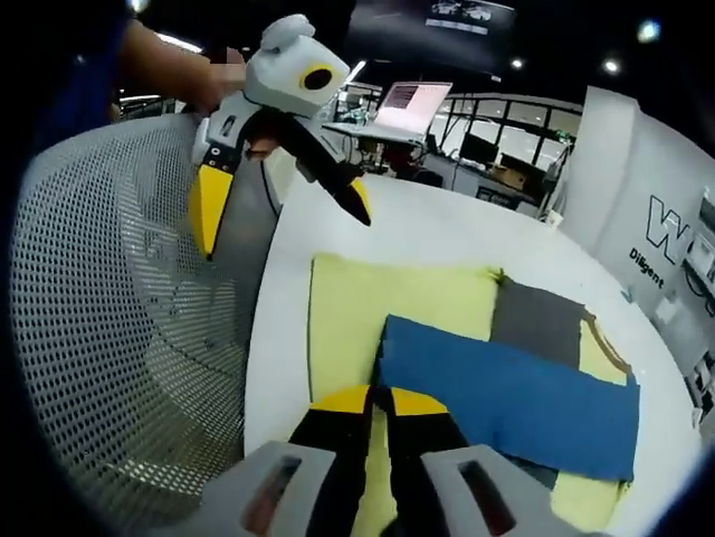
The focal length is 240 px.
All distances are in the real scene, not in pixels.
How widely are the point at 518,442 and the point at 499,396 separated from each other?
0.041 meters

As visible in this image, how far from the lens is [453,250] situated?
1.113ft

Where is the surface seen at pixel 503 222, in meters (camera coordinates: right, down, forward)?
(0.387, -0.171, 0.598)

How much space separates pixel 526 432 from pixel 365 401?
0.132 meters

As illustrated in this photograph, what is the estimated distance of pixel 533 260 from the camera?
0.412 m

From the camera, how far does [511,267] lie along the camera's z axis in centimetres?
34.6

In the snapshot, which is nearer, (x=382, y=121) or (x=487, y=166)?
(x=382, y=121)

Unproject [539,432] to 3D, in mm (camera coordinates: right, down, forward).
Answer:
(127, 115, 117)

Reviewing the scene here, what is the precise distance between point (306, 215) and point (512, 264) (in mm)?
349

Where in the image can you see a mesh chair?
(123, 313)

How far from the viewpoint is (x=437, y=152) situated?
262.2cm

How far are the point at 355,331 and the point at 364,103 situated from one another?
5.628m

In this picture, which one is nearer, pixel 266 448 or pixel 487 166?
pixel 266 448

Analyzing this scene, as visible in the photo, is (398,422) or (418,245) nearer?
(398,422)

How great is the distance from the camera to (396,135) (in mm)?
645

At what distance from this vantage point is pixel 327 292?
0.682 feet

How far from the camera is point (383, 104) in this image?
791 millimetres

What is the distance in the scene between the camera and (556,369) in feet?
0.567
